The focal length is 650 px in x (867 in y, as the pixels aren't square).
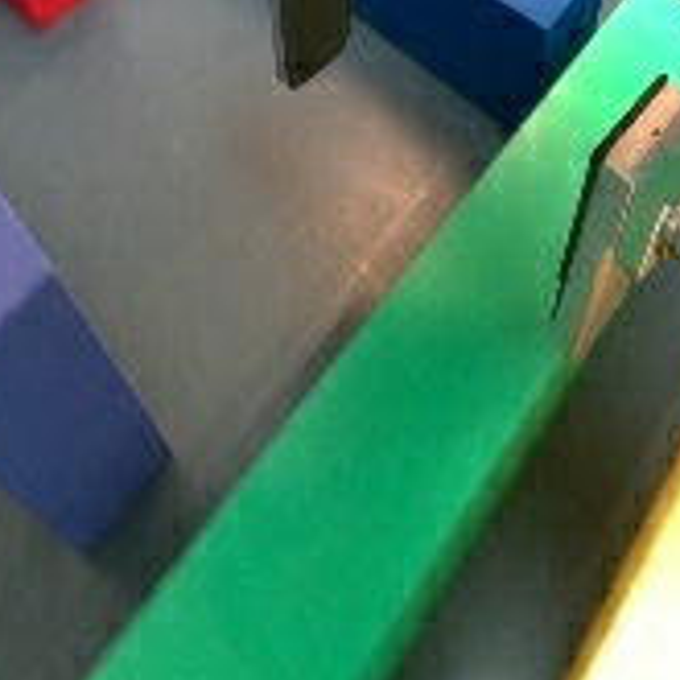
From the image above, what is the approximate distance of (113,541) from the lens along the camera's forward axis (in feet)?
0.571

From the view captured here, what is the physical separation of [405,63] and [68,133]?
0.122m

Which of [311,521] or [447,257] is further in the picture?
[447,257]

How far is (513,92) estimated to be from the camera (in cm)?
20.2

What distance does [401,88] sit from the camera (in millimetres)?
225

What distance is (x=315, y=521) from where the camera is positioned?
0.432 ft

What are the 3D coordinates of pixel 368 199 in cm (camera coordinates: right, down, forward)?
(1.0, -3.4, 20.8)

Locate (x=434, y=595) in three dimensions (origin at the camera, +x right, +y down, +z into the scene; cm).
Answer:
(2.2, 4.3, 14.8)

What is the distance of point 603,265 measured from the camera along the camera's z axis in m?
0.119

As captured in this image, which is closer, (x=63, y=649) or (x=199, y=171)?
(x=63, y=649)

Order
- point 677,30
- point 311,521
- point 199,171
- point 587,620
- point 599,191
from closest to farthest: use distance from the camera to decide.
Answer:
point 599,191 → point 311,521 → point 587,620 → point 677,30 → point 199,171

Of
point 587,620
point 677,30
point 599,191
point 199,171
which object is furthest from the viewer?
point 199,171

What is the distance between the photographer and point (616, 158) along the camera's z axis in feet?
0.350

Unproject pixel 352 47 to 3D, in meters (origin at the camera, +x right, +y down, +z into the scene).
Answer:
(0.005, -0.081, 0.236)

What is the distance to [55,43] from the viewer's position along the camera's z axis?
253 mm

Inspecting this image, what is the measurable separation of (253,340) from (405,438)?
0.070 m

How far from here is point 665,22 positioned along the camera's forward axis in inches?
6.90

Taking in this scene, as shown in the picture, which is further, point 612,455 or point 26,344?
point 612,455

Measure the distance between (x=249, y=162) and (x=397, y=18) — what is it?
66 mm

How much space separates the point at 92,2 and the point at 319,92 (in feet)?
0.339

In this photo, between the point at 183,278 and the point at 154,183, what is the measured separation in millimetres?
33

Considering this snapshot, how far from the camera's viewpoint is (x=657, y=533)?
111 millimetres

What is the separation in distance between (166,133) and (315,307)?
7.8 cm
